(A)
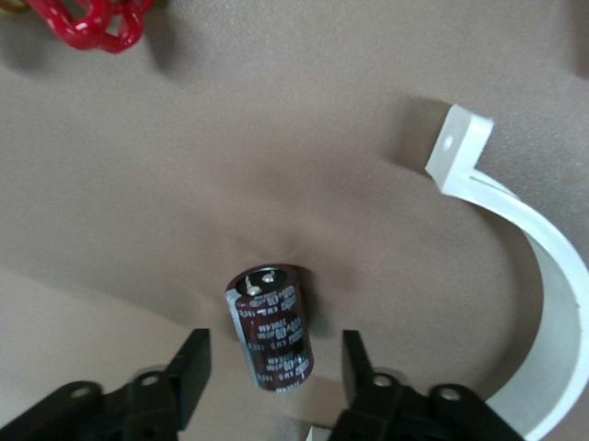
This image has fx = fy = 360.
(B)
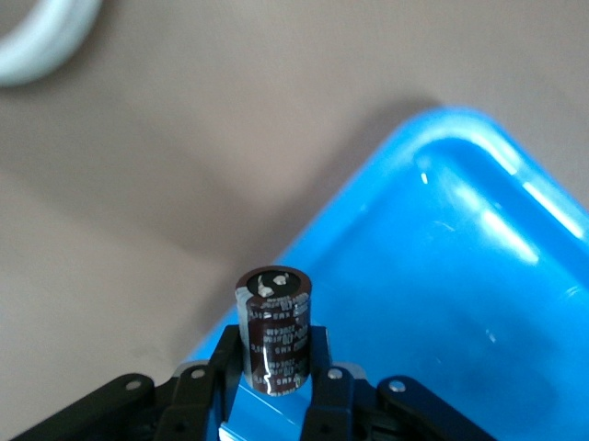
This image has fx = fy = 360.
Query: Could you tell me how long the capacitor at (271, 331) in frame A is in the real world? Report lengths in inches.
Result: ~2.1 inches.
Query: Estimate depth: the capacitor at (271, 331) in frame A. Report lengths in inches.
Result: ~5.5 inches.
